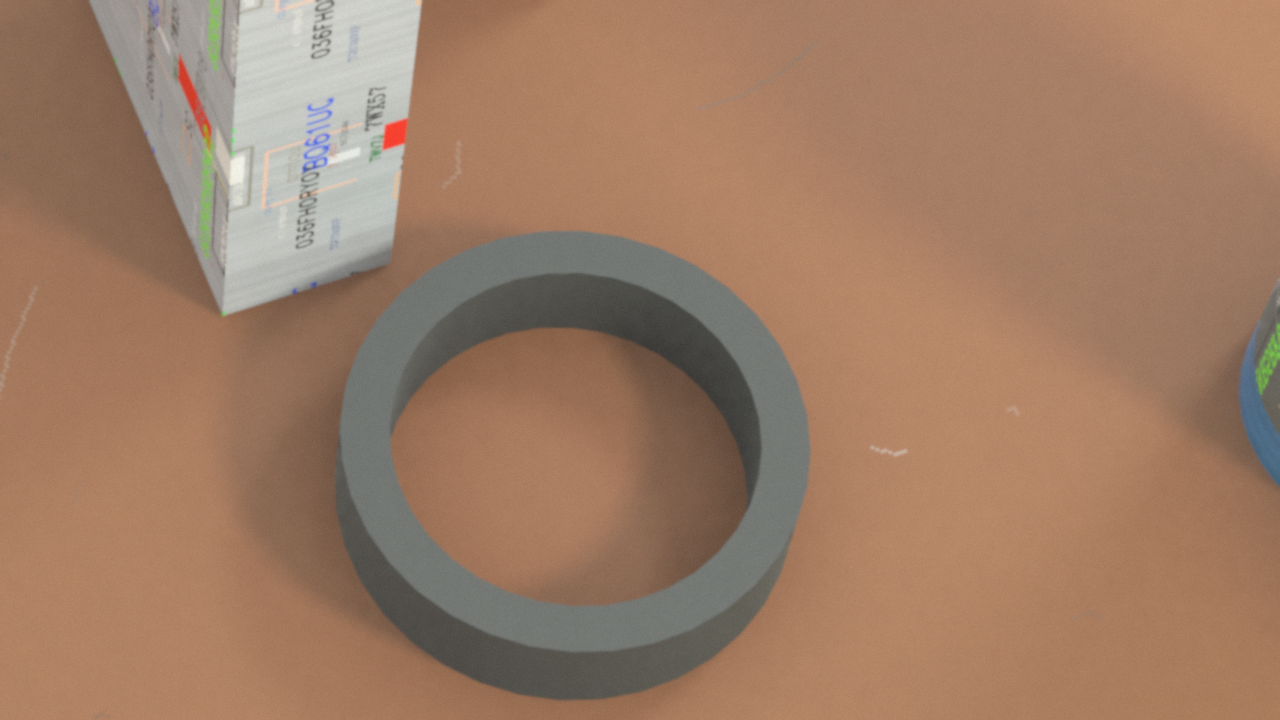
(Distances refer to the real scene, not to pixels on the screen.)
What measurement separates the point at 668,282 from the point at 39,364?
13.2cm

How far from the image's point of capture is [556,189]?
101.0 cm

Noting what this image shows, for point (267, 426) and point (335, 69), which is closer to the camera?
point (335, 69)

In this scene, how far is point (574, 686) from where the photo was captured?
949 mm

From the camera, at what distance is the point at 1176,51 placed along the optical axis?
1.043 metres

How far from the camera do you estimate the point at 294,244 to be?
3.188ft

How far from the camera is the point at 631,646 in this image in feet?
3.068

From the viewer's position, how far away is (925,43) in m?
1.038

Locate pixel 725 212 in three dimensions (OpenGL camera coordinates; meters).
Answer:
(0.018, 0.032, -1.012)

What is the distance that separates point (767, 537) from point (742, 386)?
0.120ft

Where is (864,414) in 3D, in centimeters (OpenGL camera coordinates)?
(4.7, -1.2, -99.3)

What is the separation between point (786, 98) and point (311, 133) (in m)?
0.136

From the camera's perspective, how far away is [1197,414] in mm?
1001

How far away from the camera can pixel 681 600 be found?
94.1cm

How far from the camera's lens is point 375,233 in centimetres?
98.2

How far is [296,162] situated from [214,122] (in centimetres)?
1.9

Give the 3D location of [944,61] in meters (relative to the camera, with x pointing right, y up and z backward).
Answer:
(0.067, 0.066, -1.036)

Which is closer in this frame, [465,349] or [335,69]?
[335,69]

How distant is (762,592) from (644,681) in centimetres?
3.0

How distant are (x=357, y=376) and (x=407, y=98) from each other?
0.197 feet
